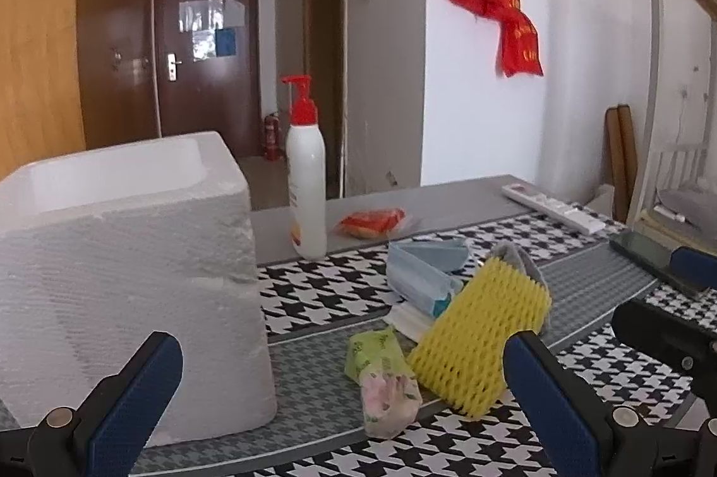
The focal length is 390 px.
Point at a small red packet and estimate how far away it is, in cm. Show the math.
Position in the image: (375, 224)
Edges: (337, 227), (401, 222)
Apparent size = sqrt((401 - 337)^2 + (227 - 222)^2) = 64 px
Real size: about 8.0 cm
Depth = focal length * real size / apparent size = 390 * 8.0 / 64 = 48.8 cm
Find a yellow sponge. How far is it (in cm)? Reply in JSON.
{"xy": [459, 358], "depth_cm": 24.7}
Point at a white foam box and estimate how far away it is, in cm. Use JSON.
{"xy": [87, 253], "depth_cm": 14.5}
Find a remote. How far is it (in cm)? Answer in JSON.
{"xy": [565, 212], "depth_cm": 50.8}
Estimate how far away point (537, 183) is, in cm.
182.7
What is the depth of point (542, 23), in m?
1.488
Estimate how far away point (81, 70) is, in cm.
107.6
